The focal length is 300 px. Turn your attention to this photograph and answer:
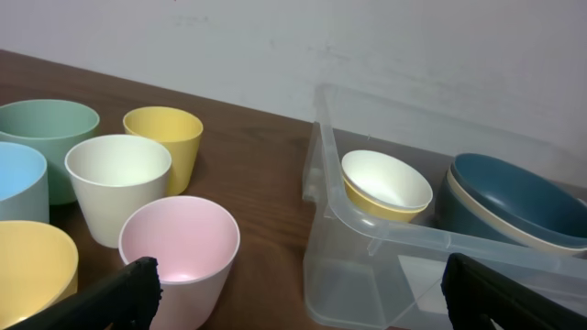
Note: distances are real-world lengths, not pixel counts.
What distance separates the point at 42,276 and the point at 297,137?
1.360 ft

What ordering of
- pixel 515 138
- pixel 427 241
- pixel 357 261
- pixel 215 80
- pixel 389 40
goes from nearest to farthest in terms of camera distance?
pixel 427 241 → pixel 357 261 → pixel 515 138 → pixel 389 40 → pixel 215 80

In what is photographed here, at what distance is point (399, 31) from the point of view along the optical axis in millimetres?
523

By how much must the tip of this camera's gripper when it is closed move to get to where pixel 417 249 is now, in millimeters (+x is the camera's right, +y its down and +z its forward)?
(77, 19, 90)

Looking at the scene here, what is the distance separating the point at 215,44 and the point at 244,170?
26.4 centimetres

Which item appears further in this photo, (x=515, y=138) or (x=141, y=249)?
(x=515, y=138)

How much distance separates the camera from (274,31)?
525 millimetres

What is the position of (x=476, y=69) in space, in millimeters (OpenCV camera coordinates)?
(341, -182, 557)

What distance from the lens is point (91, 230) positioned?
0.853 ft

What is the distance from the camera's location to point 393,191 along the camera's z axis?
417 mm

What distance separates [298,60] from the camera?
0.552m

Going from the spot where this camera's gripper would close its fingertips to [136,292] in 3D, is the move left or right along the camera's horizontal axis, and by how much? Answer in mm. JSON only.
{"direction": "left", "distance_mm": 44}

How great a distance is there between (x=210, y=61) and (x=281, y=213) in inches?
13.50

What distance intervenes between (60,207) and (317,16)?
45.9 cm

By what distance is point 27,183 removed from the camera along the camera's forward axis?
0.767 feet

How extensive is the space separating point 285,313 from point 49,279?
0.580ft

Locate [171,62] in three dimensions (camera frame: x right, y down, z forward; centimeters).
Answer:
(-23.4, -19.3, 55.6)

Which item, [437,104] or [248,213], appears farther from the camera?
[437,104]

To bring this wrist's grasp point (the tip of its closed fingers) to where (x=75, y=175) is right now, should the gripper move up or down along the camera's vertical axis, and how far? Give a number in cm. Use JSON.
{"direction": "up", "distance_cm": 2.6}

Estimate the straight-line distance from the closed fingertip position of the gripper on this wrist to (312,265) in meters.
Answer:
0.174

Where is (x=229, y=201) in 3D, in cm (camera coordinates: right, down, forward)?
(-8.1, 4.3, 36.4)

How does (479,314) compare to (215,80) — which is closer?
(479,314)

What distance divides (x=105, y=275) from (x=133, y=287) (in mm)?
213

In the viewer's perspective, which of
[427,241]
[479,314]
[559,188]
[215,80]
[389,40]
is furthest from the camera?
[215,80]

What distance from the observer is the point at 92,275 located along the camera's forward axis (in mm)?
247

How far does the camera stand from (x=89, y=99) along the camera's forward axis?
477 millimetres

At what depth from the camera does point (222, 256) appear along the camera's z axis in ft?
0.740
